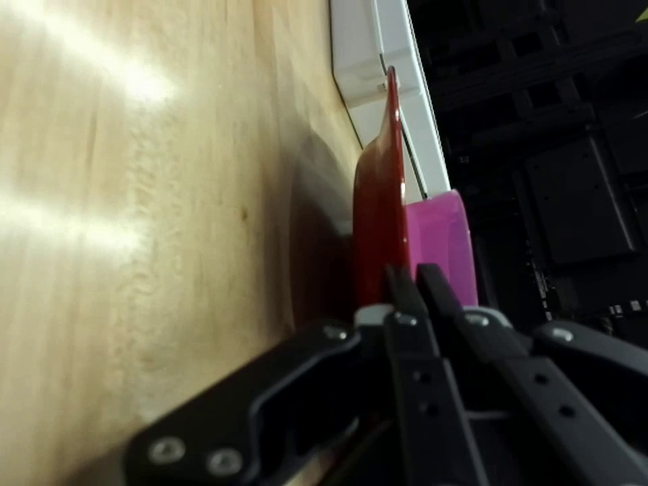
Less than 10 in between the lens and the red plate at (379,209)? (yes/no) Yes
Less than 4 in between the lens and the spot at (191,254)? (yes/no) No
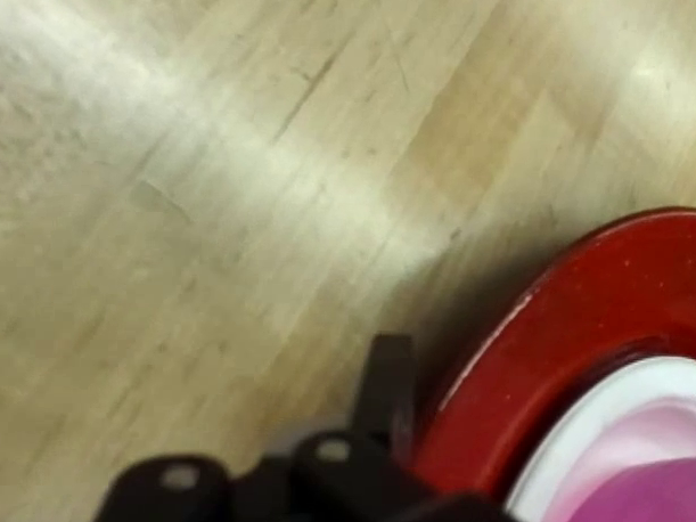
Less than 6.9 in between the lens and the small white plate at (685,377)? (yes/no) No
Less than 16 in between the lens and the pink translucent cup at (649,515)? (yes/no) Yes
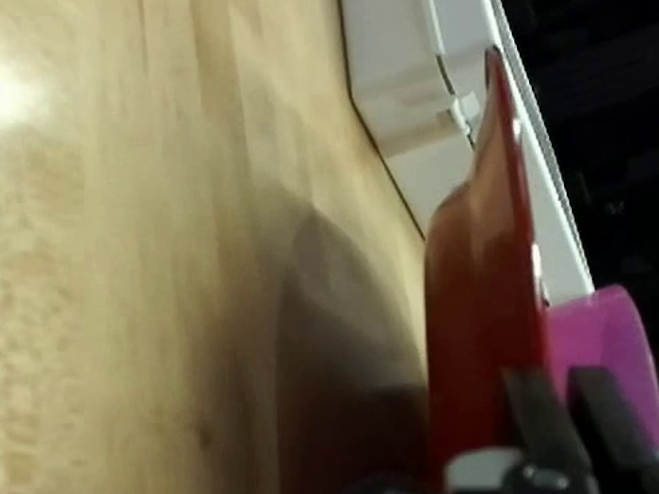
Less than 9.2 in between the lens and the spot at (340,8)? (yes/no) No
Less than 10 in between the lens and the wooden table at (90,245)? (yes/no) Yes
